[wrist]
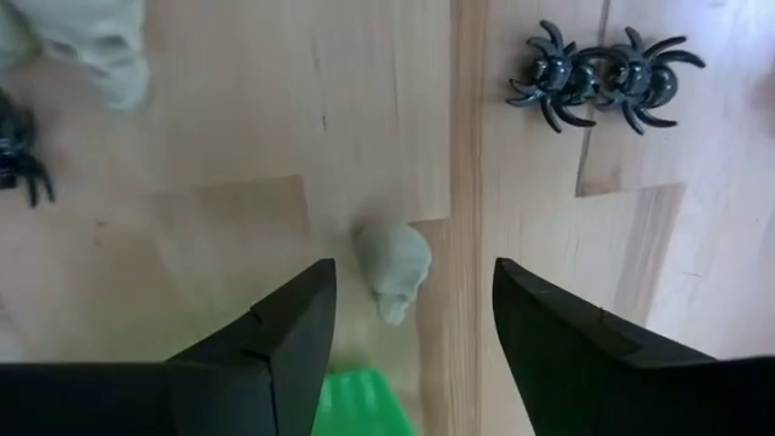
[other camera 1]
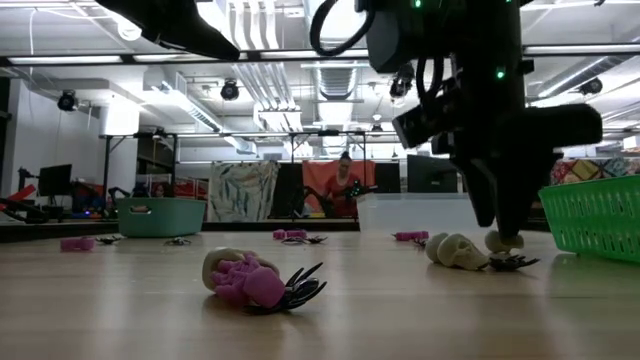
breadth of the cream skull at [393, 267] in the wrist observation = 2 cm
